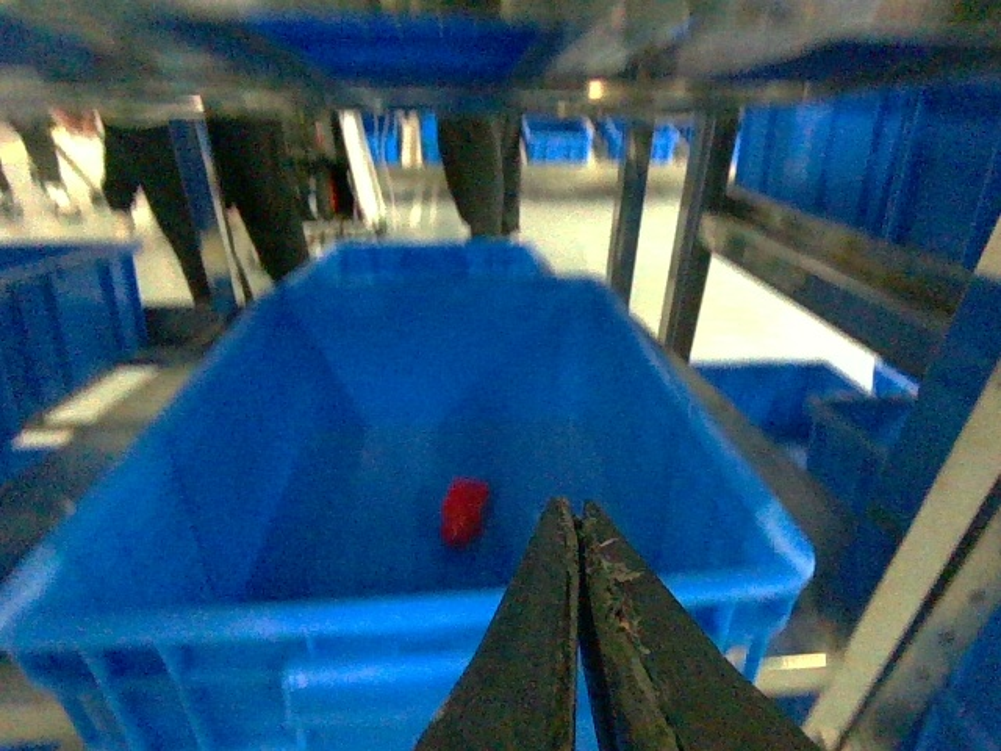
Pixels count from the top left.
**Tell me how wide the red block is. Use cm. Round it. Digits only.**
4

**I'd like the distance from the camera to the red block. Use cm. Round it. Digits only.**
52

